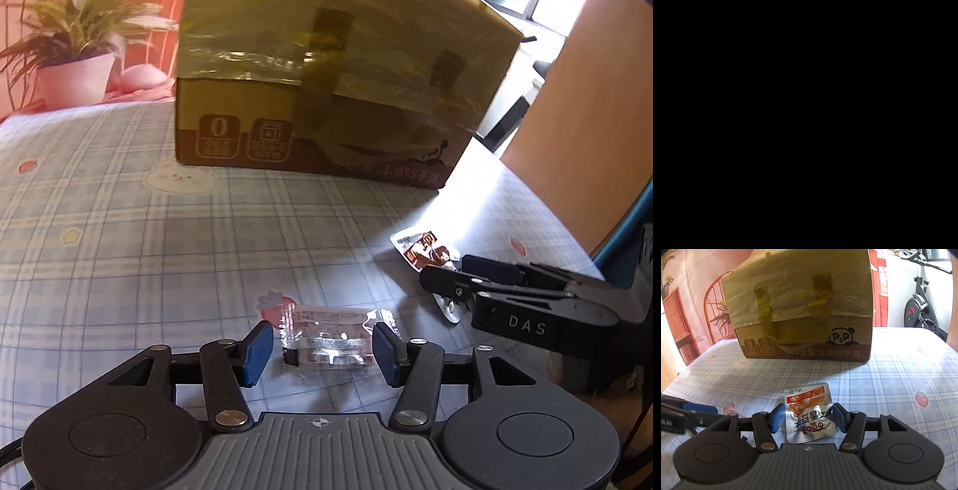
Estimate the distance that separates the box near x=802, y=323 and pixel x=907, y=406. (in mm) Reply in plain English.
The box near x=802, y=323 and pixel x=907, y=406 are 202 mm apart.
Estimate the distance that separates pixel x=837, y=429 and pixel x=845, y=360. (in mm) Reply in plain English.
Pixel x=837, y=429 and pixel x=845, y=360 are 149 mm apart.
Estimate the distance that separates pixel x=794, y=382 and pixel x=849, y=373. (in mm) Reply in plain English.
Pixel x=794, y=382 and pixel x=849, y=373 are 91 mm apart.
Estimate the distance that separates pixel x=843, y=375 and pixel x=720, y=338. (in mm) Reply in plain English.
Pixel x=843, y=375 and pixel x=720, y=338 are 648 mm apart.
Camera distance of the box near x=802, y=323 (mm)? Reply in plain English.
The distance from the camera to the box near x=802, y=323 comes out to 219 mm.
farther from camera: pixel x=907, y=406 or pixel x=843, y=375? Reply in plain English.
Of pixel x=907, y=406 and pixel x=843, y=375, the more remote from the camera is pixel x=843, y=375.
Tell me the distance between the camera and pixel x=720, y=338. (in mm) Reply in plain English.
The camera is separated from pixel x=720, y=338 by 587 mm.
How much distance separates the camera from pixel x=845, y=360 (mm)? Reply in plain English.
Pixel x=845, y=360 lies at roughly 247 mm from the camera.
